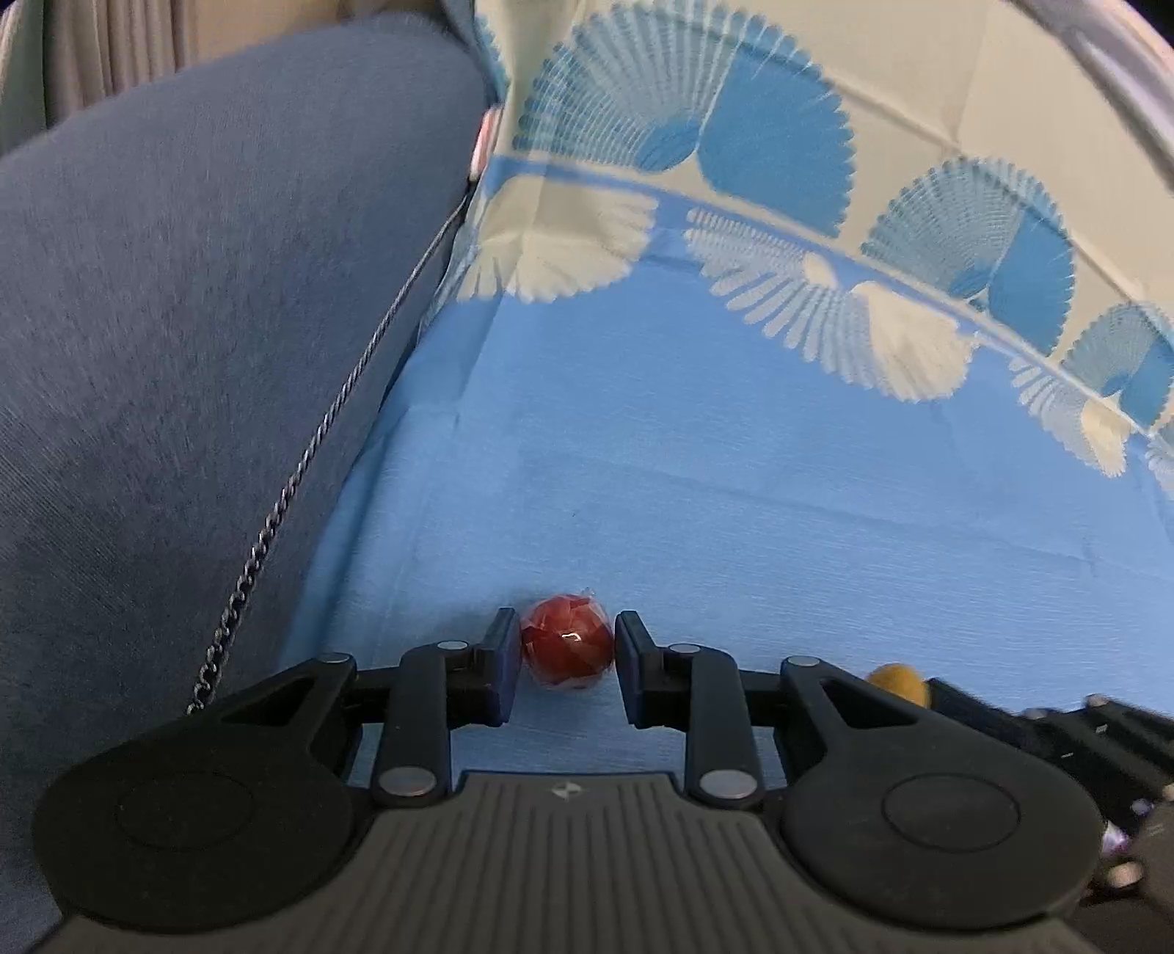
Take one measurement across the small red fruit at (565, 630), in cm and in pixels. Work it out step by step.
Actual size ≈ 2.5 cm
Opposite edges: (561, 594), (573, 682)
Apparent size = √((573 - 561)² + (682 - 594)²) = 89 px
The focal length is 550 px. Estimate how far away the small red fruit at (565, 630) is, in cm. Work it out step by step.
Depth = focal length · actual size / apparent size = 550 · 2.5 / 89 = 15.4 cm
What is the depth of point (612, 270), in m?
0.36
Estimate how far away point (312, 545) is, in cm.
19.7
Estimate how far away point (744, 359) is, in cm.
32.3
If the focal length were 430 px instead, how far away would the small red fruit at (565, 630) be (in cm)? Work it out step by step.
Depth = focal length · actual size / apparent size = 430 · 2.5 / 89 = 12.1 cm
